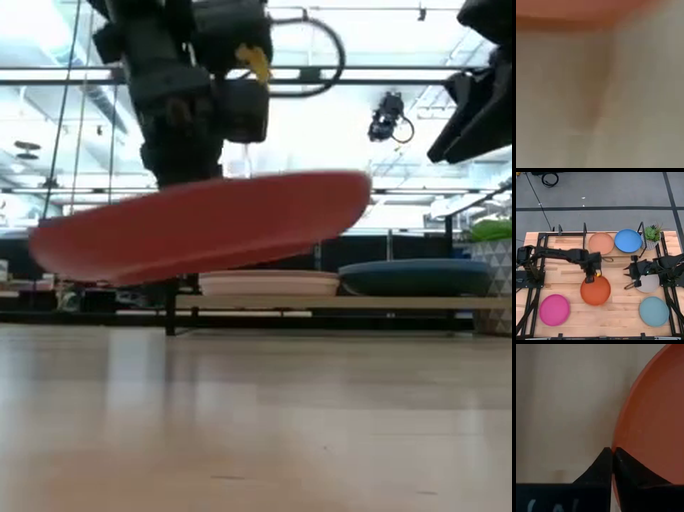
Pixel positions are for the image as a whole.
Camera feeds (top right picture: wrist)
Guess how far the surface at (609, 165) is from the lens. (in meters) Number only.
0.265
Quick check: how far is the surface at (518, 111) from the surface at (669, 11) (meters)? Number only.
0.170
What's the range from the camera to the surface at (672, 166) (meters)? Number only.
0.272
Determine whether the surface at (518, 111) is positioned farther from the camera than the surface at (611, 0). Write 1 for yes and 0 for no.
1
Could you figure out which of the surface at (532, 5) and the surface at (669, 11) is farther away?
surface at (669, 11)
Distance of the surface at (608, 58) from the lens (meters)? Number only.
0.314
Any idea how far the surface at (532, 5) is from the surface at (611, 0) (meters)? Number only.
0.048
